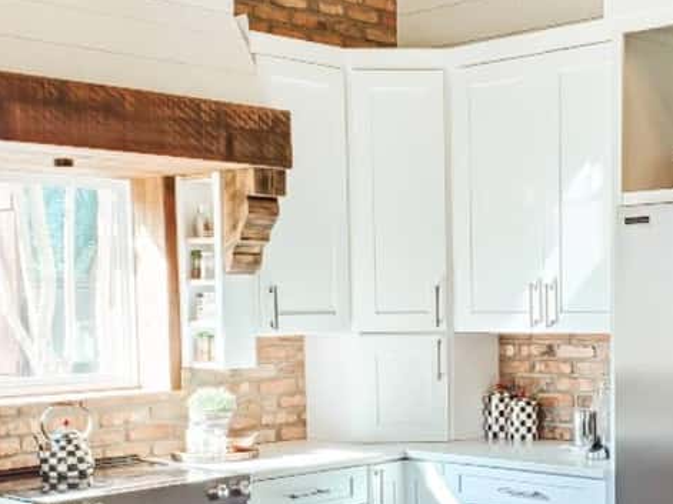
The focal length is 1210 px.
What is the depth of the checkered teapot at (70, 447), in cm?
416.8
